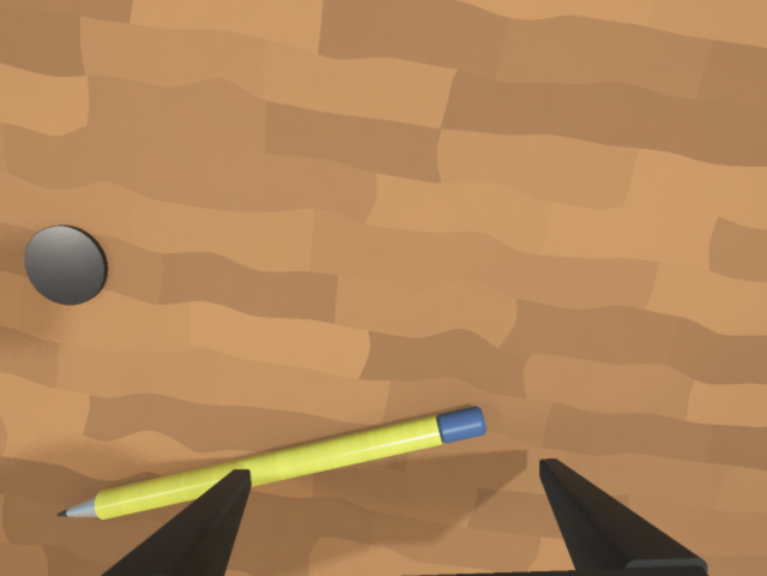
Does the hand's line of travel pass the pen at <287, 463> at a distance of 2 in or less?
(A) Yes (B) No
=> A
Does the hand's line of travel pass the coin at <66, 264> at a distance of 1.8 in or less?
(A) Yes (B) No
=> B
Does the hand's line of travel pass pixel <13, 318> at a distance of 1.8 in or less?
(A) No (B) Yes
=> A
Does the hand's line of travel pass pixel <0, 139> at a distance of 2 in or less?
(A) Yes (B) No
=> B
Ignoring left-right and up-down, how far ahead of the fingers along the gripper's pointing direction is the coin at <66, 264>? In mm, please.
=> 8 mm
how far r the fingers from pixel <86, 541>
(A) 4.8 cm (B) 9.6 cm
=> B
